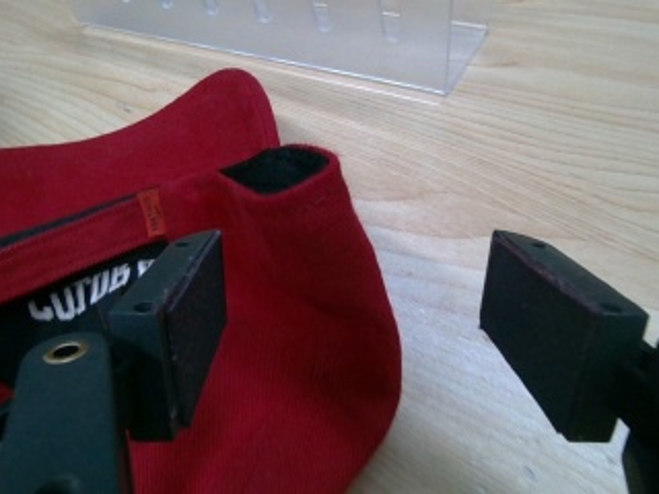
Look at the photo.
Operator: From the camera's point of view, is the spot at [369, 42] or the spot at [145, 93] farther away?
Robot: the spot at [145, 93]
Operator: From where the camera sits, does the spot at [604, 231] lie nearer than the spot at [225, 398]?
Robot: no
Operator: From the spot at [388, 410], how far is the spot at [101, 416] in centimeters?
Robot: 9.4 centimetres
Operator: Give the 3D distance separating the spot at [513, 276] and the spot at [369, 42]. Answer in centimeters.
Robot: 17.3 centimetres
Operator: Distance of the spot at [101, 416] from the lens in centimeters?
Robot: 5.4 centimetres
